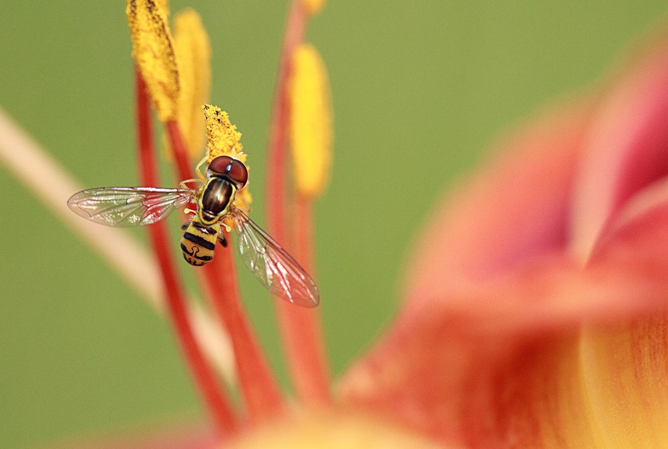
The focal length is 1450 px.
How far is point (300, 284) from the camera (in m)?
0.06
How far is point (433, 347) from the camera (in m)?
0.06
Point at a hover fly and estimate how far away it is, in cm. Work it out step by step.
Pixel: (206, 224)
Opposite edges: (79, 192), (316, 286)
Apparent size = sqrt((316 - 79)^2 + (286 - 192)^2) = 255 px
Real size ≈ 1.1 cm
Distance = focal length * real size / apparent size = 1450 * 1.1 / 255 = 6.3 cm
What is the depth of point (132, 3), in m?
0.06
